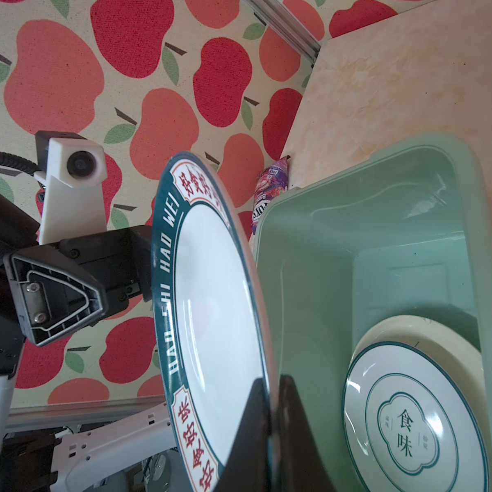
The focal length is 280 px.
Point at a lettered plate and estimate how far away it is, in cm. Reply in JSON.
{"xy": [411, 426], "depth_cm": 33.7}
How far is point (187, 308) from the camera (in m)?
0.197
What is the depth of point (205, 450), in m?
0.177
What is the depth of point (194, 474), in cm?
17.8
